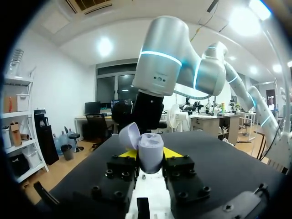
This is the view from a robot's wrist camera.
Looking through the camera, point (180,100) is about 2.80 m away.
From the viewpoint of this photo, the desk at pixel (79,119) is 2.03 m away.
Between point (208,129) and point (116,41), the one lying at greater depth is point (116,41).
